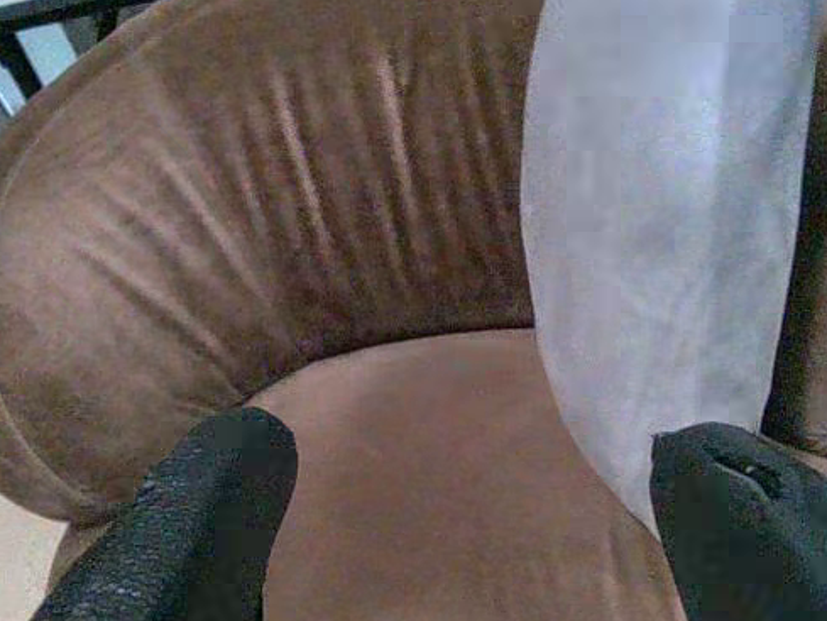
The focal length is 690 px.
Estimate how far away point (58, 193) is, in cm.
61.0
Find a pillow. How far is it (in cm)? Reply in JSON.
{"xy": [668, 107], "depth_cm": 37.4}
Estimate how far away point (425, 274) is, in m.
0.709
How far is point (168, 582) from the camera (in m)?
0.062
